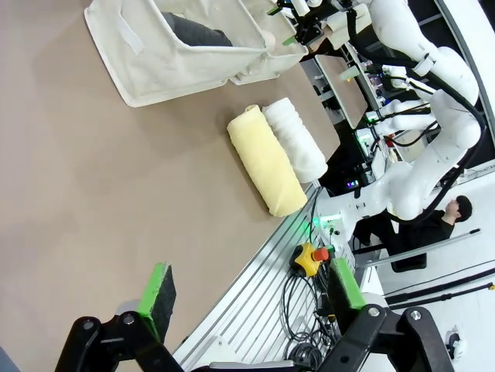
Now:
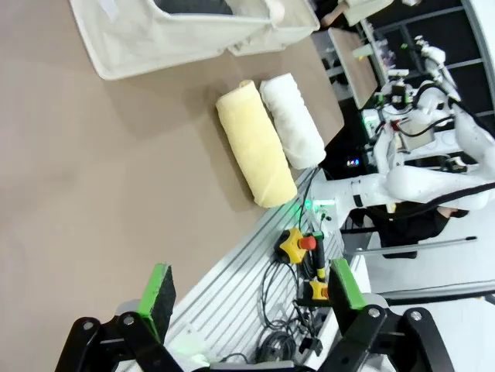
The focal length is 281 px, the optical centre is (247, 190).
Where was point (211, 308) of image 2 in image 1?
[237, 322]
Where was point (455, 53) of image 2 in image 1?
hidden
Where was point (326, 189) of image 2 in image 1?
[330, 205]
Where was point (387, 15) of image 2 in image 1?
[369, 35]
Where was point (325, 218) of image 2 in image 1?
[333, 232]
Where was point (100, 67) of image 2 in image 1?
[127, 96]
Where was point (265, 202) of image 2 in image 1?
[280, 211]
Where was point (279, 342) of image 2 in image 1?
[305, 353]
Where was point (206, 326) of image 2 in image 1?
[234, 339]
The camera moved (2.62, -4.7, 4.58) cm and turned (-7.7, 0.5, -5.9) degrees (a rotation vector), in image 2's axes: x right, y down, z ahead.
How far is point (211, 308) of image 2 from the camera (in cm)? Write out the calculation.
Same point in image 1: (237, 322)
Lens distortion: too large to triangulate
Depth ≈ 57.8 cm
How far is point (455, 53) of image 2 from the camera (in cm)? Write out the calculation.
Same point in image 1: hidden, so can't triangulate
Depth ≈ 294.6 cm
